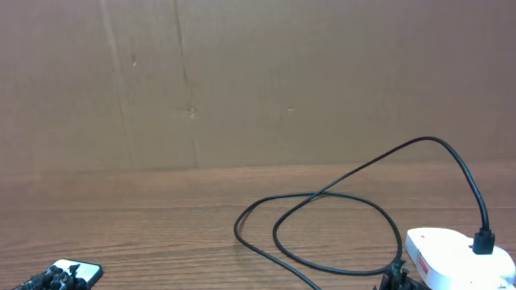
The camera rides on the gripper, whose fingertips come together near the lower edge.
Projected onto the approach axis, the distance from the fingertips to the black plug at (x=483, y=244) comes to 0.151 metres.
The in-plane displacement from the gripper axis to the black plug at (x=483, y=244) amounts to 0.225 metres right and 0.102 metres down.
